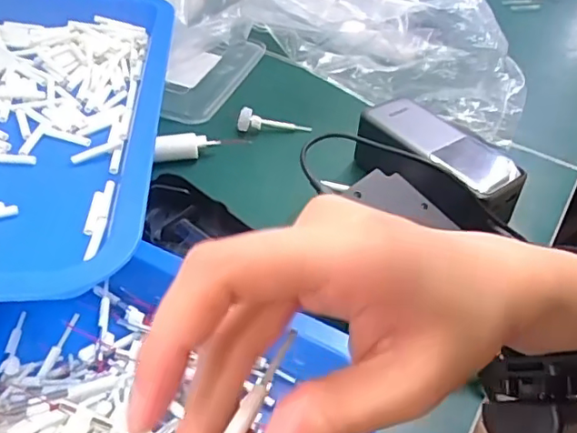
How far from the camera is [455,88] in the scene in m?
0.498

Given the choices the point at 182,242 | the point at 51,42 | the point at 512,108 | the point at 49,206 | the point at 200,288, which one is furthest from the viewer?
the point at 512,108

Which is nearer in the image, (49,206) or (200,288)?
(200,288)

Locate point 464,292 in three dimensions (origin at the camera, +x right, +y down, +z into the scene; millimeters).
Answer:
(51, 22, 162)

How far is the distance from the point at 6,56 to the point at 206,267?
1.206ft

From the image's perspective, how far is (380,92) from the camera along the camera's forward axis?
0.515m

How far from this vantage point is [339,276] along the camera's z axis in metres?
0.148

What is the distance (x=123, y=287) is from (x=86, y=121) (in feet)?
0.372

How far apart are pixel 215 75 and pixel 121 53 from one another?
207 mm

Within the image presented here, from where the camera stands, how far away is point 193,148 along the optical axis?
46.3 centimetres

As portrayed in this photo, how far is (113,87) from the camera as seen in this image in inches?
16.13

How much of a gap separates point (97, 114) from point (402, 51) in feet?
1.066

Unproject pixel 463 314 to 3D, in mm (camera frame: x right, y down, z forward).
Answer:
(51, 28, 162)

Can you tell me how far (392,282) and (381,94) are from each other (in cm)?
39.1

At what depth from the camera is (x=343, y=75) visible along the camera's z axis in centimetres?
51.5

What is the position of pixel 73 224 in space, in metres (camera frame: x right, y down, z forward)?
(-0.114, 0.004, 0.310)

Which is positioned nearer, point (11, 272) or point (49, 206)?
point (11, 272)

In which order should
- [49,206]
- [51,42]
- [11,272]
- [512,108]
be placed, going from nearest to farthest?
[11,272]
[49,206]
[51,42]
[512,108]

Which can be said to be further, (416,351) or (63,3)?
(63,3)

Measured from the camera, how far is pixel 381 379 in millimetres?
152

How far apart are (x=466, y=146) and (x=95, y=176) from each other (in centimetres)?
25.7

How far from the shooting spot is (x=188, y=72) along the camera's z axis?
1.798ft

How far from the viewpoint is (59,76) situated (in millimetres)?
413
